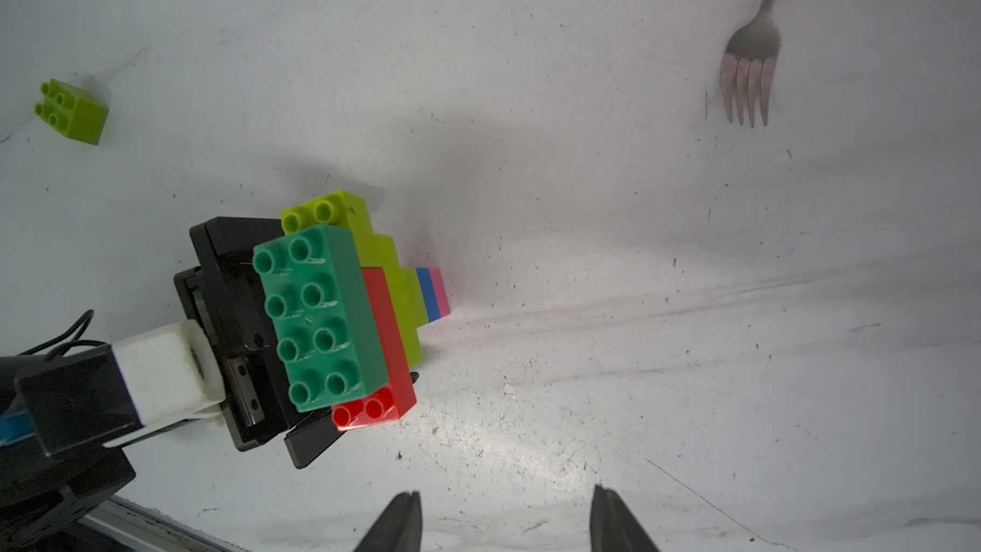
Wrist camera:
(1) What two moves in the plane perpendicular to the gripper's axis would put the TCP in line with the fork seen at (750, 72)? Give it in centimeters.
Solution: 13.8 cm to the right, 10.7 cm up
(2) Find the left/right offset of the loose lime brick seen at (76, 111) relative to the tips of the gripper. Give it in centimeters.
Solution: 33.6 cm to the left
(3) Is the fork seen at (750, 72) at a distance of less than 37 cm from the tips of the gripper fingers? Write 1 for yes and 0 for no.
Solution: 1
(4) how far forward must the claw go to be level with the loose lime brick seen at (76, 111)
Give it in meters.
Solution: ~0.250 m
